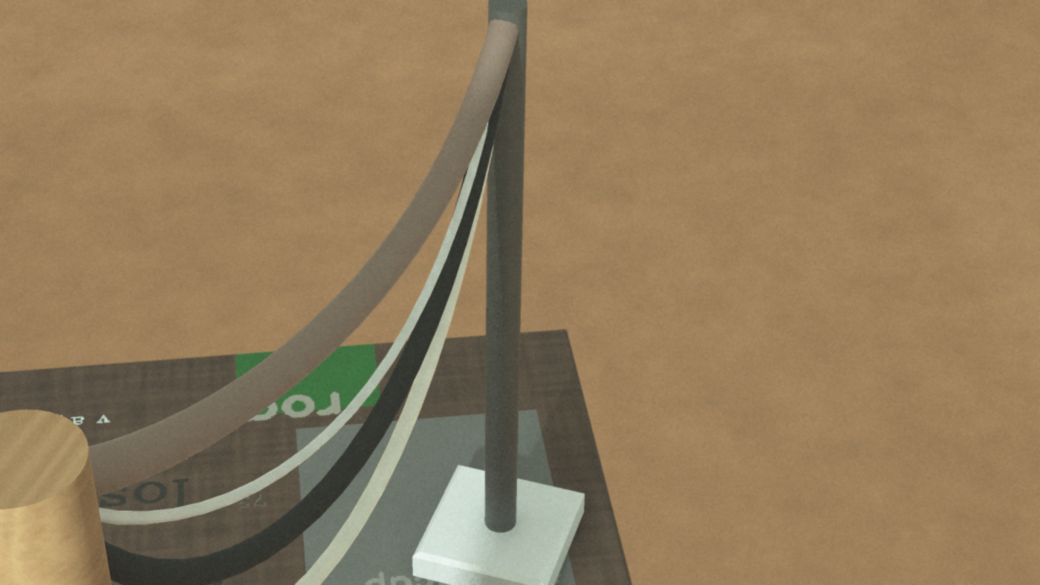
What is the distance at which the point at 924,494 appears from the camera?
1722 millimetres

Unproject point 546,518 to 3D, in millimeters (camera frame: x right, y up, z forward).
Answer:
(11, -96, 791)

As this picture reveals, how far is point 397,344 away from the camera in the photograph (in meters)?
0.59

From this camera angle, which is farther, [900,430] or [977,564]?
[900,430]

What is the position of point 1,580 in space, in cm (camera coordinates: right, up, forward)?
(-10.0, -5.5, 35.7)

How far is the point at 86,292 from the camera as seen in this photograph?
6.369 ft

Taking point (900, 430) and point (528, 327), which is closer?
point (900, 430)

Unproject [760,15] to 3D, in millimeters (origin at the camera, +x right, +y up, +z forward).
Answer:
(314, 363, 2431)

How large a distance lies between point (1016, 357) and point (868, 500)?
278mm

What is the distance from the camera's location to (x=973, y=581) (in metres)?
1.64

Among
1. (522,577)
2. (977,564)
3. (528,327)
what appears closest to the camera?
(522,577)

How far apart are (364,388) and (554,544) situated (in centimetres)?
23.5

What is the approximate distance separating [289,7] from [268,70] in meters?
0.16

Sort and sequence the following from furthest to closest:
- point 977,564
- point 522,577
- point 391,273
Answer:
point 977,564 > point 522,577 > point 391,273

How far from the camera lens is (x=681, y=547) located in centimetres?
166.2

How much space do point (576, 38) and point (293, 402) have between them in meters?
1.56

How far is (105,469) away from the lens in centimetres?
38.6

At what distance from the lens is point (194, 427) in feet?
1.41

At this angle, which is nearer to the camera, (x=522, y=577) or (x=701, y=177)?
(x=522, y=577)

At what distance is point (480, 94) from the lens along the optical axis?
24.47 inches

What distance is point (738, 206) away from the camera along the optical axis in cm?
208.4

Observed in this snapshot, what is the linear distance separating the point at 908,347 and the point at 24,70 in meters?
1.13

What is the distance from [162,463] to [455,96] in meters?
1.87
